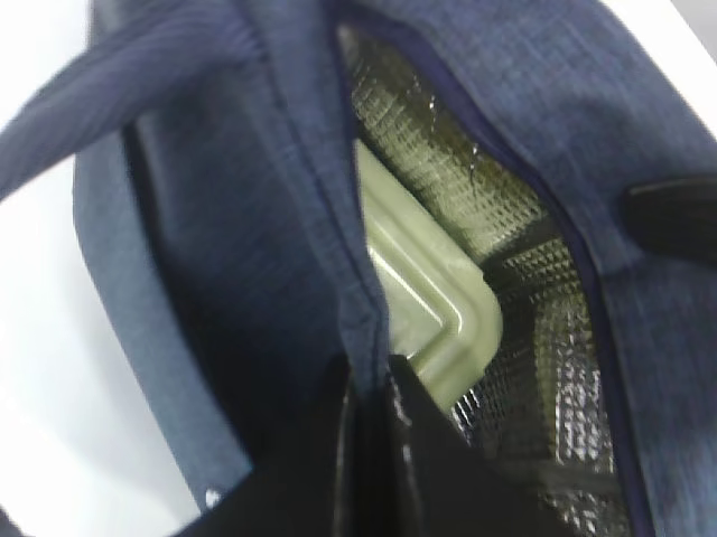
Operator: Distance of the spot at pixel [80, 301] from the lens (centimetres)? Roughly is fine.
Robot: 27 cm
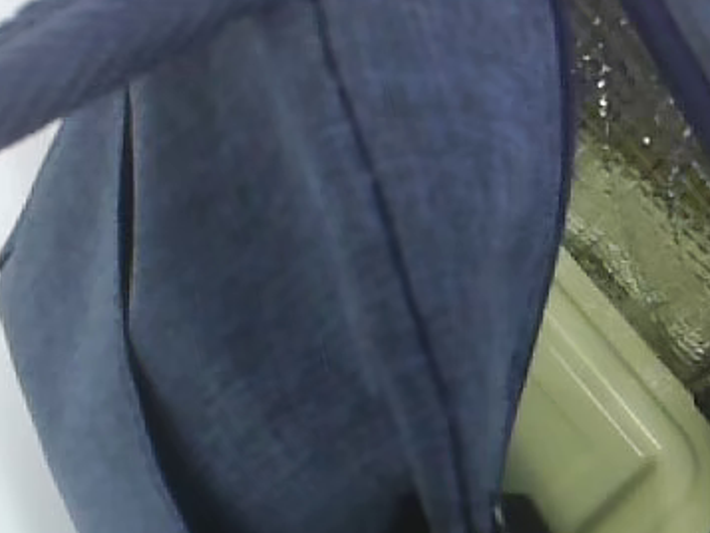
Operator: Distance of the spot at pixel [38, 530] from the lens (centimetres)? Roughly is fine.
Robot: 28 cm
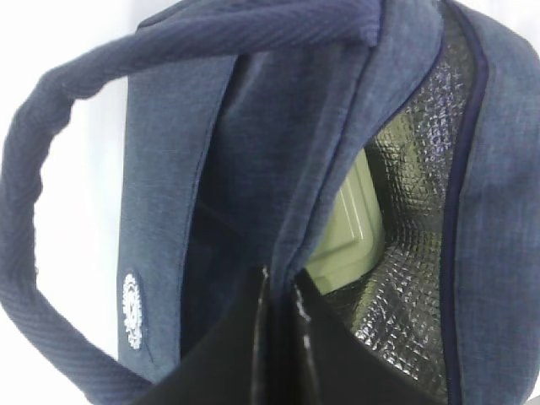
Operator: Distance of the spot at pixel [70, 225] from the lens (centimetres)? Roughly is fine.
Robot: 27 cm
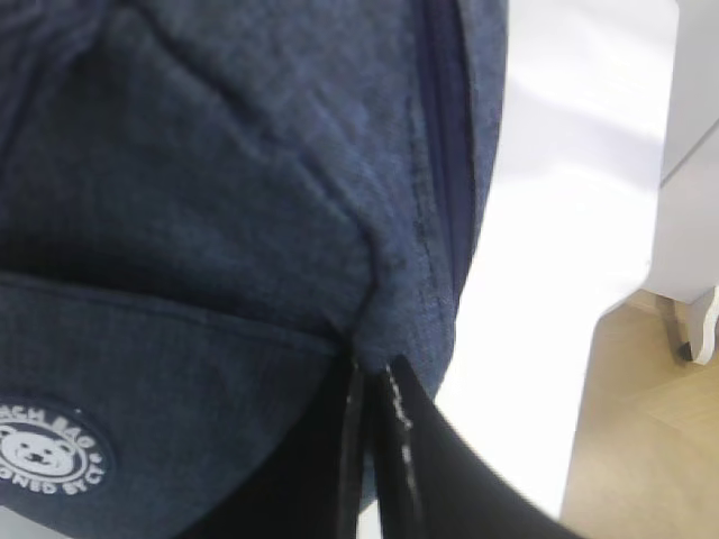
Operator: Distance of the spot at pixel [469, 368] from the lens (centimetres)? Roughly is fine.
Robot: 26 cm
